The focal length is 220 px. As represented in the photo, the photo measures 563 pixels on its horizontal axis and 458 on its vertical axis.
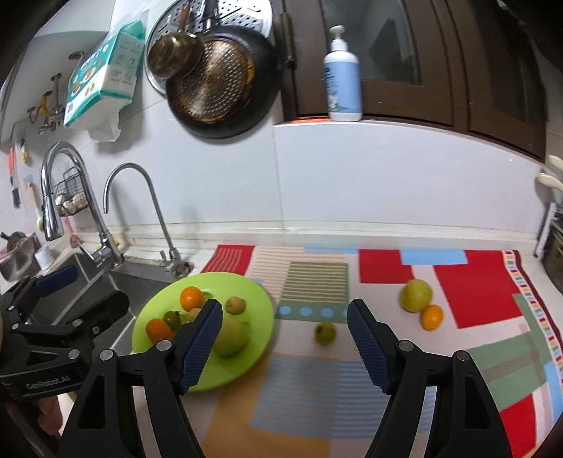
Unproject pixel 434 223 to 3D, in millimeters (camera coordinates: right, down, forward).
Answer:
(305, -40, 366)

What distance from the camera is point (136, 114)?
0.358 metres

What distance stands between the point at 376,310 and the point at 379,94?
15.55 inches

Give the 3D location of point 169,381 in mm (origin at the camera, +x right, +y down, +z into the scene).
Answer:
(-37, 45, 52)

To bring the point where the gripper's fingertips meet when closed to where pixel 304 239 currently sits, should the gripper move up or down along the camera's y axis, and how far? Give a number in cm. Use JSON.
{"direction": "up", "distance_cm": 4.4}

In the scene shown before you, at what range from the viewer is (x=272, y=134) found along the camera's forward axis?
1.147 ft

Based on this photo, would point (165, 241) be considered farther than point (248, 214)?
Yes

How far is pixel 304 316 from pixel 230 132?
331mm

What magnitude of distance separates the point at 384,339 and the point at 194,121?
0.409 meters

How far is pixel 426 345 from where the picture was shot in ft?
0.724

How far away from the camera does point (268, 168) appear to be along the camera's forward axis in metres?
0.386

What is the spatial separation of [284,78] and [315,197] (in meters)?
0.255

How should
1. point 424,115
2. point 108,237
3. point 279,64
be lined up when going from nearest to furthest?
point 279,64 < point 424,115 < point 108,237

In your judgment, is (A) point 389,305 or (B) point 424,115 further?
(B) point 424,115

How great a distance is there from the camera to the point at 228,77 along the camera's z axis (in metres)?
0.264

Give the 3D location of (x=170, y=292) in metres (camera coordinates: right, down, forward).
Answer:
(-0.202, 0.087, 0.339)

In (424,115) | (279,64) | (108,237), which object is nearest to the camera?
(279,64)

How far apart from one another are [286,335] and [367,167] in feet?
0.997

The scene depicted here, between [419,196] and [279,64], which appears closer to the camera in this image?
[279,64]

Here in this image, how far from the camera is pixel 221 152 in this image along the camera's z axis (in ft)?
1.260

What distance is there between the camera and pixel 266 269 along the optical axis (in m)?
0.404

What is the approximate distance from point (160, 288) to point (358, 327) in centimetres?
44.2

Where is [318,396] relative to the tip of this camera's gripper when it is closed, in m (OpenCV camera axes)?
(0.037, 0.133, 0.064)

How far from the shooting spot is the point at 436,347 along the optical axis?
0.698 feet

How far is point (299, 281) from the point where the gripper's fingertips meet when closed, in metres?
0.242

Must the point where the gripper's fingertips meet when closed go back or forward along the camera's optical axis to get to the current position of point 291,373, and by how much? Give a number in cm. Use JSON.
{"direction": "forward", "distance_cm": 9.4}

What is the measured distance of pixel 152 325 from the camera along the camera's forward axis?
241 mm
